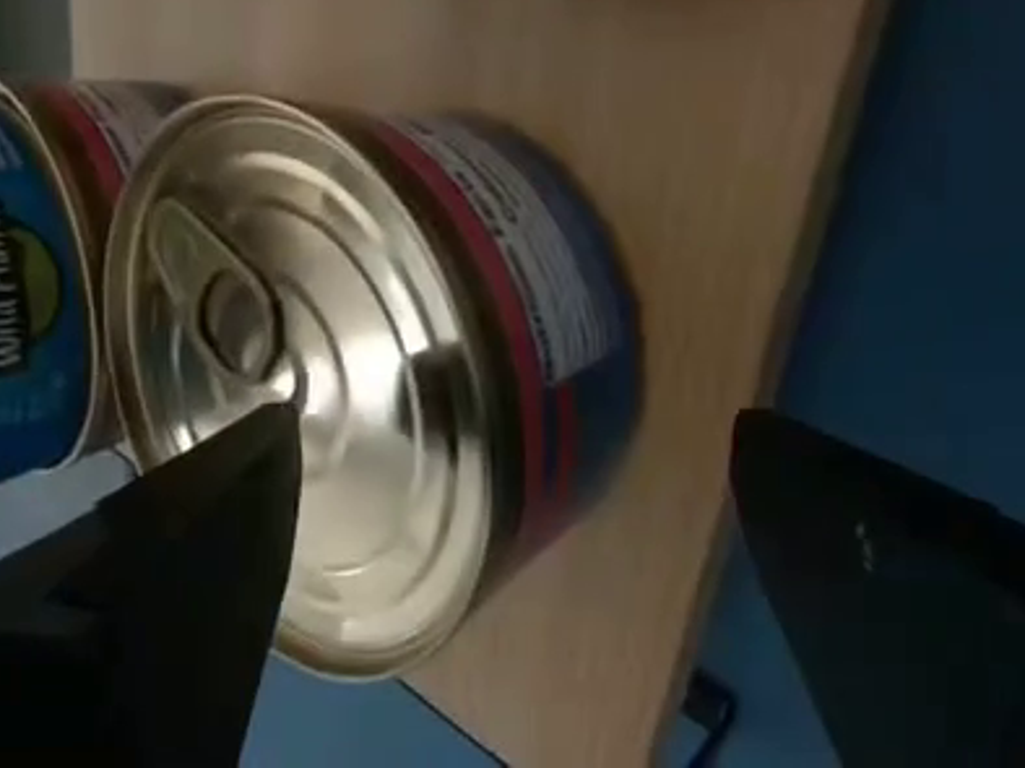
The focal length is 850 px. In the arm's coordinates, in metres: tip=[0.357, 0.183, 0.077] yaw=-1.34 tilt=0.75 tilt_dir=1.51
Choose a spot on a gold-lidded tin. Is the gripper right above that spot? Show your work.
Gold-lidded tin: at (370, 378)
Spot straight below the gripper: (531, 454)
Error right in the image ~ -0.015 m
Error up in the image ~ 0.011 m
Image right, in the arm's axes = (cos(yaw), sin(yaw)) = (cos(-1.34), sin(-1.34)) = (0.229, -0.973)
Image up, in the arm's axes = (-sin(yaw), cos(yaw)) = (0.973, 0.229)
Move = error right * image right + error up * image up = -0.015 * (0.229, -0.973) + 0.011 * (0.973, 0.229) = (0.007, 0.017) m
Target = tip + move = (0.357, 0.183) + (0.007, 0.017) = (0.364, 0.200) m
Length of the move = sqrt(0.007**2 + 0.017**2) = 0.018 m
Lined up (within 0.02 m)? 0.018 < 0.02, so yes
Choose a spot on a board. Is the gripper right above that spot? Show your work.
Board: at (760, 170)
Spot straight below the gripper: (531, 454)
Error right in the image ~ 0.018 m
Error up in the image ~ 0.037 m
Image right, in the arm's axes = (cos(yaw), sin(yaw)) = (cos(-1.34), sin(-1.34)) = (0.229, -0.973)
Image up, in the arm's axes = (-sin(yaw), cos(yaw)) = (0.973, 0.229)
Move = error right * image right + error up * image up = 0.018 * (0.229, -0.973) + 0.037 * (0.973, 0.229) = (0.040, -0.009) m
Target = tip + move = (0.357, 0.183) + (0.040, -0.009) = (0.397, 0.174) m
Length of the move = sqrt(0.040**2 + (-0.009)**2) = 0.041 m
Lined up (within 0.02 m)? 0.041 >= 0.02, so no
